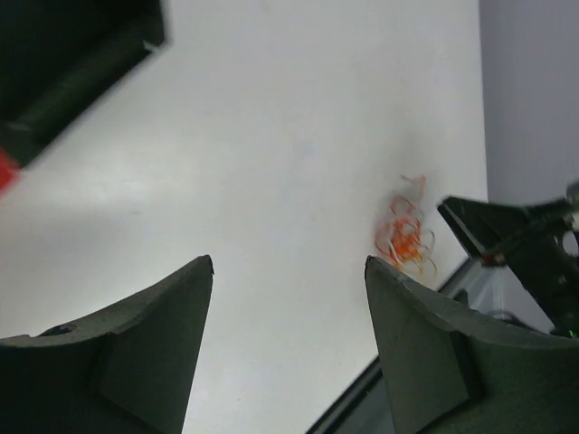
The spot at (239,213) further away than the spot at (473,291)? Reply YES or NO.
NO

depth of the spot at (221,330)
[inches]
Roughly 12.2in.

What is the depth value of the spot at (492,313) (inches)?
Roughly 32.4in.

Please identify which of the spot at (151,341) and the spot at (451,290) is nearest the camera.
The spot at (151,341).

